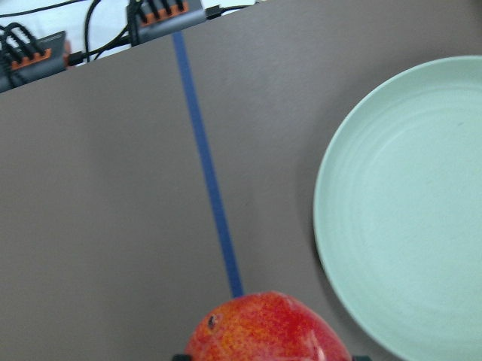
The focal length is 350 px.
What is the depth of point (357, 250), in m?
0.281
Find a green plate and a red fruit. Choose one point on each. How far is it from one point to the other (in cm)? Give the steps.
Green plate: pixel (397, 212), depth ~ 28.5 cm
Red fruit: pixel (268, 326), depth ~ 14.0 cm
Gap across the image ~ 12.2 cm
Depth gap = 28.5 - 14.0 = 14.5 cm
Total distance = sqrt(gap across the image**2 + depth gap**2) = sqrt(12.2**2 + 14.5**2) = 18.9 cm
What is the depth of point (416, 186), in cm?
28.6
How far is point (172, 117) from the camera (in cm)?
31.8
